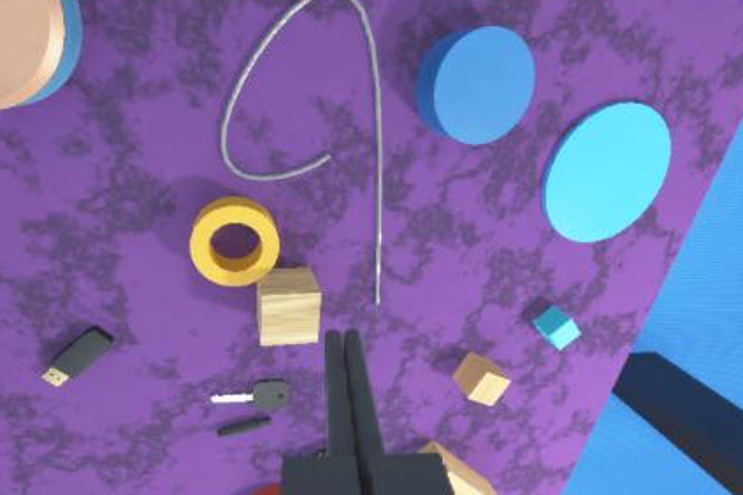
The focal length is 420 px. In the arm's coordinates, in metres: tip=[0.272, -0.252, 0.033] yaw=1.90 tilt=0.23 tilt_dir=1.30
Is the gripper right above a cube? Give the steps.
Cube: pixel (288, 306)
Spot straight below the gripper: (295, 238)
Error right in the image ≈ -0.010 m
Error up in the image ≈ -0.029 m
Image right, in the arm's axes = (cos(yaw), sin(yaw)) = (cos(1.90), sin(1.90)) = (-0.323, 0.946)
Image up, in the arm's axes = (-sin(yaw), cos(yaw)) = (-0.946, -0.323)
Move = error right * image right + error up * image up = -0.010 * (-0.323, 0.946) + (-0.029) * (-0.946, -0.323) = (0.031, 0.000) m
Goal = tip + move = (0.272, -0.252) + (0.031, 0.000) = (0.303, -0.252) m
Length of the move = sqrt(0.031^2 + 0.000^2) = 0.031 m
Lined up (within 0.02 m)? 0.031 >= 0.02, so no
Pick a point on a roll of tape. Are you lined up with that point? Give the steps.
Roll of tape: pixel (229, 265)
Spot straight below the gripper: (295, 238)
Error right in the image ≈ -0.044 m
Error up in the image ≈ -0.010 m
Image right, in the arm's axes = (cos(yaw), sin(yaw)) = (cos(1.90), sin(1.90)) = (-0.323, 0.946)
Image up, in the arm's axes = (-sin(yaw), cos(yaw)) = (-0.946, -0.323)
Move = error right * image right + error up * image up = -0.044 * (-0.323, 0.946) + (-0.010) * (-0.946, -0.323) = (0.024, -0.038) m
Goal = tip + move = (0.272, -0.252) + (0.024, -0.038) = (0.296, -0.290) m
Length of the move = sqrt(0.024^2 + (-0.038)^2) = 0.045 m
Lined up (within 0.02 m)? 0.045 >= 0.02, so no
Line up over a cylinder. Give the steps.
Cylinder: pixel (475, 85)
Spot straight below the gripper: (295, 238)
Error right in the image ≈ 0.101 m
Error up in the image ≈ 0.094 m
Image right, in the arm's axes = (cos(yaw), sin(yaw)) = (cos(1.90), sin(1.90)) = (-0.323, 0.946)
Image up, in the arm's axes = (-sin(yaw), cos(yaw)) = (-0.946, -0.323)
Move = error right * image right + error up * image up = 0.101 * (-0.323, 0.946) + 0.094 * (-0.946, -0.323) = (-0.122, 0.065) m
Goal = tip + move = (0.272, -0.252) + (-0.122, 0.065) = (0.150, -0.187) m
Length of the move = sqrt((-0.122)^2 + 0.065^2) = 0.138 m
Lined up before the move (within 0.02 m)? 0.138 >= 0.02, so no
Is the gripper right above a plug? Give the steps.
Plug: pixel (243, 427)
Spot straight below the gripper: (295, 238)
Error right in the image ≈ -0.047 m
Error up in the image ≈ -0.150 m
Image right, in the arm's axes = (cos(yaw), sin(yaw)) = (cos(1.90), sin(1.90)) = (-0.323, 0.946)
Image up, in the arm's axes = (-sin(yaw), cos(yaw)) = (-0.946, -0.323)
Move = error right * image right + error up * image up = -0.047 * (-0.323, 0.946) + (-0.150) * (-0.946, -0.323) = (0.157, 0.004) m
Goal = tip + move = (0.272, -0.252) + (0.157, 0.004) = (0.429, -0.248) m
Length of the move = sqrt(0.157^2 + 0.004^2) = 0.157 m
Lined up (within 0.02 m)? 0.157 >= 0.02, so no
